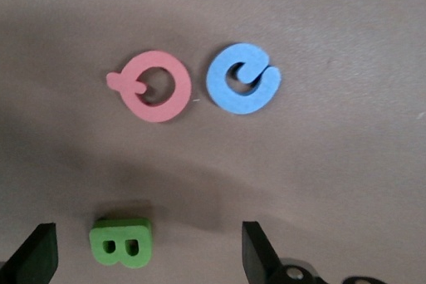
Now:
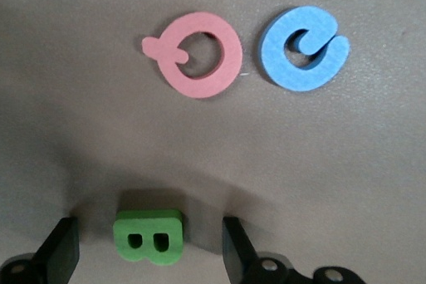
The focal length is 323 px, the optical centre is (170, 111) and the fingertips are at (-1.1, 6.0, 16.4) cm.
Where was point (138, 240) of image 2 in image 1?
[112, 246]
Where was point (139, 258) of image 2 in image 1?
[114, 262]
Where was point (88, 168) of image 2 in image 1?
[67, 184]
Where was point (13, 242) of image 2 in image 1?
[4, 251]
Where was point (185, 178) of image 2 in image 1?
[152, 191]
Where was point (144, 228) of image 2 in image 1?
[117, 235]
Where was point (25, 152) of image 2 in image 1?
[13, 171]
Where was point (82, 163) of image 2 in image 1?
[62, 180]
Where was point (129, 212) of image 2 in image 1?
[104, 221]
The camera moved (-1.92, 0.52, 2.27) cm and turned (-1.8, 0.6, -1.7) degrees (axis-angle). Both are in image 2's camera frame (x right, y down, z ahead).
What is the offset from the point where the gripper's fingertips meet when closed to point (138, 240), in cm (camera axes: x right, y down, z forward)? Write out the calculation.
In image 1: (112, 246)
Lens distortion: small
Corrected for the turn = (112, 246) rotated by (1.8, -0.6, 1.7) degrees = (105, 233)
Shift in x = 105 - 138 = -33 px
Pixels from centre = 105 - 170 = -65 px
Depth = (focal length * move right - pixels from centre * move ahead) / shift = (323 * (-1.92) - (-65) * 2.27) / (-33) = (-620.16 - (-147.55)) / (-33) = -472.61 / (-33) = 14.3 cm
Right of the camera = (x - centre x) * depth / focal length = (138 - 170) * 14.3 / 323 = -1.4 cm
Down from the camera = (y - centre y) * depth / focal length = (240 - 111) * 14.3 / 323 = 5.7 cm
Offset = (right, down, depth) - fingertips = (-1.4, 5.7, 14.3) - (-1.1, 6.0, 16.4) = (-0.3, -0.3, -2.1) cm
Between the fingers? yes
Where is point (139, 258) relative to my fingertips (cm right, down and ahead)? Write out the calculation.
In image 1: (114, 262)
Lens distortion: small
Corrected for the turn = (114, 262) rotated by (1.8, -0.6, 1.7) degrees = (107, 248)
Shift in x = 107 - 139 = -32 px
Pixels from centre = 107 - 170 = -63 px
Depth = (focal length * move right - pixels from centre * move ahead) / shift = (323 * (-1.92) - (-63) * 2.27) / (-32) = (-620.16 - (-143.01)) / (-32) = -477.15 / (-32) = 14.9 cm
Right of the camera = (x - centre x) * depth / focal length = (139 - 170) * 14.9 / 323 = -1.4 cm
Down from the camera = (y - centre y) * depth / focal length = (258 - 111) * 14.9 / 323 = 6.8 cm
Offset = (right, down, depth) - fingertips = (-1.4, 6.8, 14.9) - (-1.1, 6.0, 16.4) = (-0.3, 0.8, -1.5) cm
Between the fingers? yes
